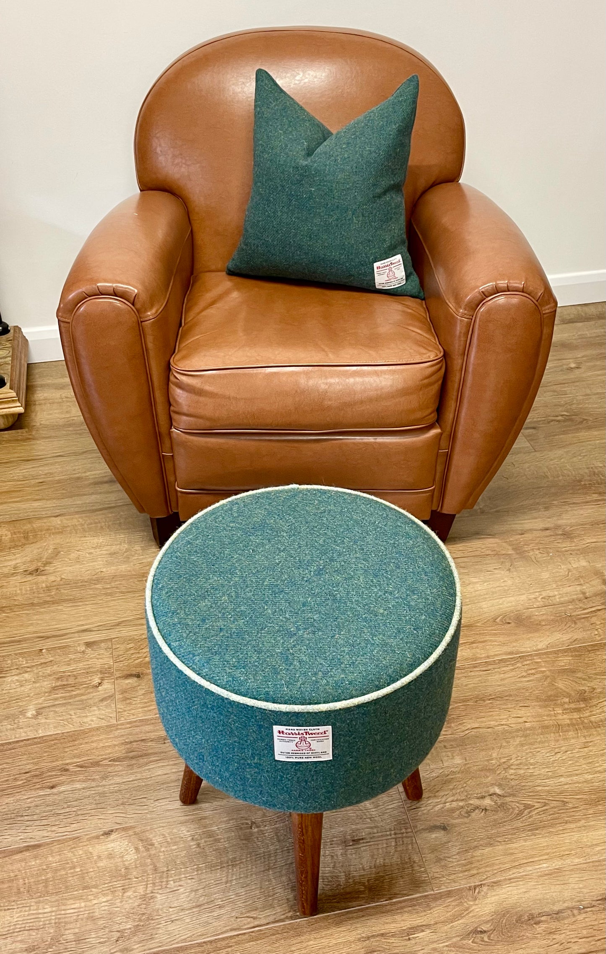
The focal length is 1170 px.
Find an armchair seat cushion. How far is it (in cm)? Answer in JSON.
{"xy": [302, 358], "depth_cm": 218.6}
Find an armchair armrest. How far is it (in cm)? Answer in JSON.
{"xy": [481, 331], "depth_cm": 216.0}
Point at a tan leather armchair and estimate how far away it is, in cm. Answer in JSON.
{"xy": [294, 344], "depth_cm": 221.6}
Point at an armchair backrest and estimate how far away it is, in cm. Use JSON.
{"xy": [315, 78], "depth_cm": 251.9}
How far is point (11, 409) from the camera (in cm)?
277.5
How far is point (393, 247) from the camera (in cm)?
239.0
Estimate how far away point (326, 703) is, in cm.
164.1
